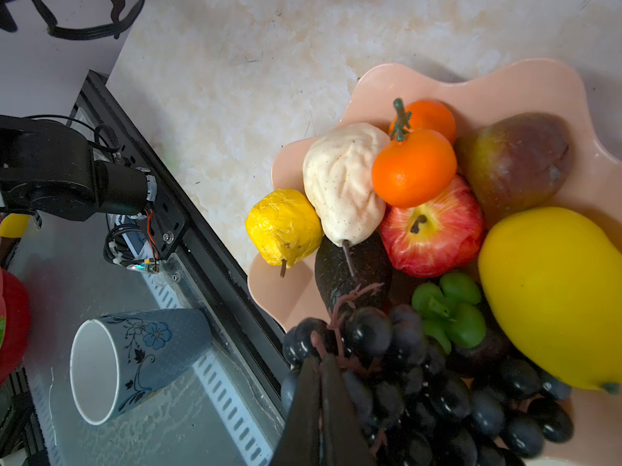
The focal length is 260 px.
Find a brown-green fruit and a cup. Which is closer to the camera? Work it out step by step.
Brown-green fruit: pixel (516, 157), depth ≈ 13.1 cm
Cup: pixel (132, 350), depth ≈ 22.2 cm
Depths: 13.1 < 22.2
Closer: brown-green fruit
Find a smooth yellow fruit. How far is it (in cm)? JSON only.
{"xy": [573, 303], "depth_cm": 10.4}
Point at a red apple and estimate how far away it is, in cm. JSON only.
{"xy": [433, 235], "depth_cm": 15.4}
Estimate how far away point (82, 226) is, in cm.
46.1
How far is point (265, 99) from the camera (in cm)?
30.9
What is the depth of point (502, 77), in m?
0.15
